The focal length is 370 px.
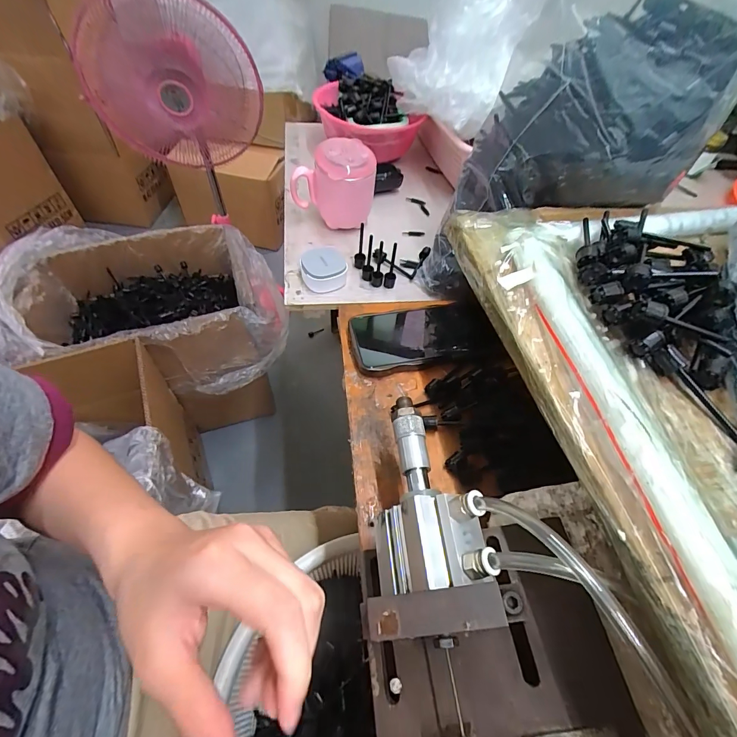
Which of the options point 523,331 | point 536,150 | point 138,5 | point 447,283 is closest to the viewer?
point 523,331

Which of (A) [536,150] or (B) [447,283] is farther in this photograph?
(B) [447,283]

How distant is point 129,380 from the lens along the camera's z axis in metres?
0.787

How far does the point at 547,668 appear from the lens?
222mm

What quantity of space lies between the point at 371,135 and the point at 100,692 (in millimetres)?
711

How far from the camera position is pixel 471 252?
0.992 feet

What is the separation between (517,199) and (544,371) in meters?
0.222

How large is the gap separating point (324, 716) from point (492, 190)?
0.566 m

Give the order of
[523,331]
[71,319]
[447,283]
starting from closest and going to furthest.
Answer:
1. [523,331]
2. [447,283]
3. [71,319]

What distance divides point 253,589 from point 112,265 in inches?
41.21

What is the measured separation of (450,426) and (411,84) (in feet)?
1.725

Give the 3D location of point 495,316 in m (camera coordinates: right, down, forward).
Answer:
(0.094, -0.039, 0.276)

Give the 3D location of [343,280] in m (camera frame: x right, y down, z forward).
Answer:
(-0.032, -0.110, 0.466)

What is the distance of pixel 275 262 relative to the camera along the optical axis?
1.648 meters

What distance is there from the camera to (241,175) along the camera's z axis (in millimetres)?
1362

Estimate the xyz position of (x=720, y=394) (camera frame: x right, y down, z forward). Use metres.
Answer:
(0.220, 0.017, 0.234)

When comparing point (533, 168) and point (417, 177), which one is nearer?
point (533, 168)

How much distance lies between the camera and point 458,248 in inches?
12.58

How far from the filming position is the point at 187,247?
961 millimetres

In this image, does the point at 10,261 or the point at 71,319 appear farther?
the point at 71,319

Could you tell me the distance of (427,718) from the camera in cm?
22.3

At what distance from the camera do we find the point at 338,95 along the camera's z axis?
62.9 centimetres

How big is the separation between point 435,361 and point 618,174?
0.746ft
